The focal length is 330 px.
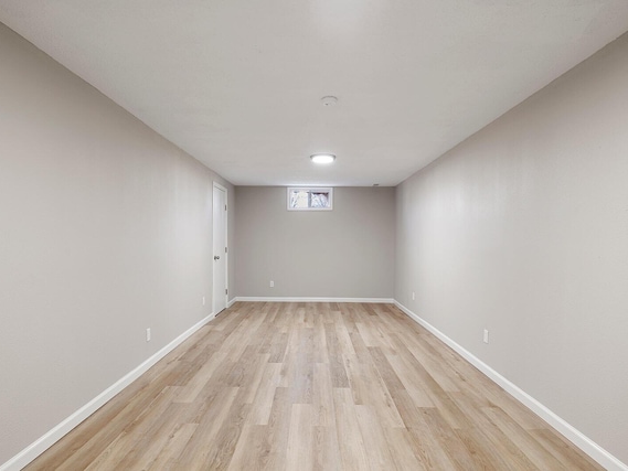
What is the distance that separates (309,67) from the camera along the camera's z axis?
2124mm

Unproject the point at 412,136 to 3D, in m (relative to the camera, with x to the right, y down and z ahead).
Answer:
(1.03, -1.05, 3.57)

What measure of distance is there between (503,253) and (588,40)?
1637mm

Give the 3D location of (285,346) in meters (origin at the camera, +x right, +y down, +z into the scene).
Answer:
(-0.35, 1.34, 3.99)

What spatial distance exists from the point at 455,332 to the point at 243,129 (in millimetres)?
3277

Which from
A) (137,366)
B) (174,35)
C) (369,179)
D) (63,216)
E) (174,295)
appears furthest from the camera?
(369,179)

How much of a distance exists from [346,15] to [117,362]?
2962 millimetres

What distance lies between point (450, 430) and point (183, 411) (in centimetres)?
188

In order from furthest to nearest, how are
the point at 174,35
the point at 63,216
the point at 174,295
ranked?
the point at 174,295, the point at 63,216, the point at 174,35

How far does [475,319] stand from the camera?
3.47 metres

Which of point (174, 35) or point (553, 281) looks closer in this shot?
point (174, 35)

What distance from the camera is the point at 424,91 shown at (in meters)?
2.49

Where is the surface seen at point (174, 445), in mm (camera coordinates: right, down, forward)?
(-863, 1299, 2034)

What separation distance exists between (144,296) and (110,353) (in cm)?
64

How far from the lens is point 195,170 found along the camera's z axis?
457cm

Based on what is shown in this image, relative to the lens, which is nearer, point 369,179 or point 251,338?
point 251,338

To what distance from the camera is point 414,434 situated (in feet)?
7.28

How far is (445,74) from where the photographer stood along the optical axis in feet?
7.36

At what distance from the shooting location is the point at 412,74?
88.2 inches

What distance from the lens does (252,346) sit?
3971mm

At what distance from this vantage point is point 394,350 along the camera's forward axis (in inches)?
156

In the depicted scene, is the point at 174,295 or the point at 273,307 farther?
the point at 273,307

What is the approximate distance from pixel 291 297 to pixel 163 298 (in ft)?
12.1
